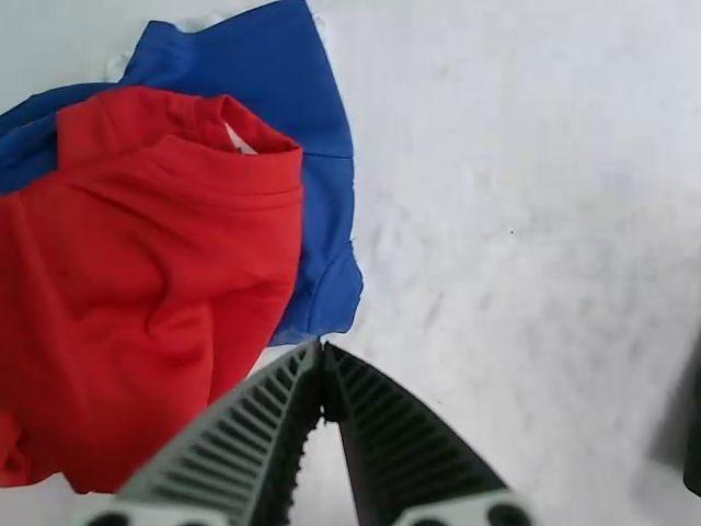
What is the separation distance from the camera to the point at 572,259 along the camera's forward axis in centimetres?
28.4

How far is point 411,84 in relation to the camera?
0.297 meters

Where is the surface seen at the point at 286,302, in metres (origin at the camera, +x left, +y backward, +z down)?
(0.035, -0.263, 0.021)

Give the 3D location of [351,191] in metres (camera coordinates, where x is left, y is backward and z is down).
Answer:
(0.000, -0.272, -0.040)

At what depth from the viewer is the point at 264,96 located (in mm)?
274

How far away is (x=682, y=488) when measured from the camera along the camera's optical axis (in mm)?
275

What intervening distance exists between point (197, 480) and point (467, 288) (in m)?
0.227

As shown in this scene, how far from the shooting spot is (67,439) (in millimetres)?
226

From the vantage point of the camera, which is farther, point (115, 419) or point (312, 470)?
point (312, 470)

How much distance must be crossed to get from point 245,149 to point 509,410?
20.4 centimetres

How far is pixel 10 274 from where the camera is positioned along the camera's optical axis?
0.705 ft

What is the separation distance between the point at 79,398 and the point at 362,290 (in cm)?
14.8

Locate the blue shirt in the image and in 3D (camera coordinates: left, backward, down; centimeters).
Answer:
[296,109], at (3.0, -27.2, -8.5)

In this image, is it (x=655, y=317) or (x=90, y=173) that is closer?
(x=90, y=173)

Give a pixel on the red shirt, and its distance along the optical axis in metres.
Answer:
(141,284), 0.232 metres

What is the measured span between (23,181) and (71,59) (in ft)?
0.357

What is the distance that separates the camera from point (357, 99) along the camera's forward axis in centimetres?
29.9

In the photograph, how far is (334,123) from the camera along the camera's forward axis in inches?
10.68

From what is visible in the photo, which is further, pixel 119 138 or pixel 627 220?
pixel 627 220
